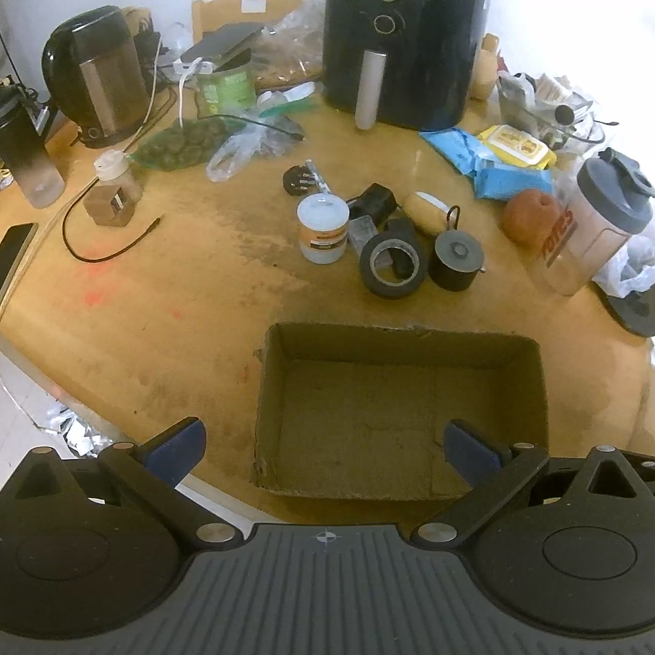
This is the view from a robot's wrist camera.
[request] Suppose you tipped the photo onto its side so its top edge faced right. Which of the white lid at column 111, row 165 or the black air fryer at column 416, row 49 would sit nearer the right edge?
[reply] the black air fryer
[request] With x increasing rightward in the image, would sorting the list [the black air fryer, the white lid] by descending x leave it unchanged?
[reply] yes
[request] Excluding the object nearer the left edge of the view, which one remains, the white-lidded jar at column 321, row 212 or the white lid?
[reply] the white-lidded jar
[request] If you convert top-origin pixel y to y-up coordinates using y' = height - y, which has the larger y', the white-lidded jar or the black air fryer?
[reply] the black air fryer
